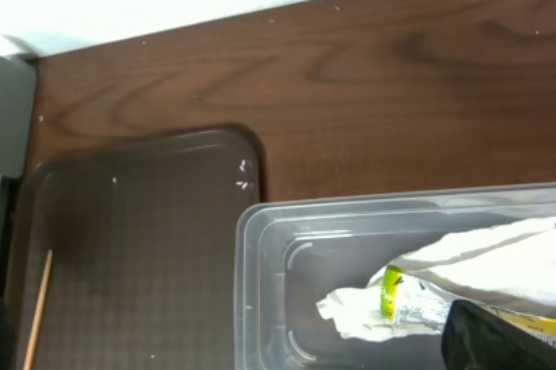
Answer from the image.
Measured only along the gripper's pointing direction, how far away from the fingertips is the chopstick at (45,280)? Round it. Around 0.32 m to go.
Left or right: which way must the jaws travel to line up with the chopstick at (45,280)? Left, as far as I can tell.
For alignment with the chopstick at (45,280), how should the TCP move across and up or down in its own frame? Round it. You'd move 0.20 m to the left and 0.24 m down.
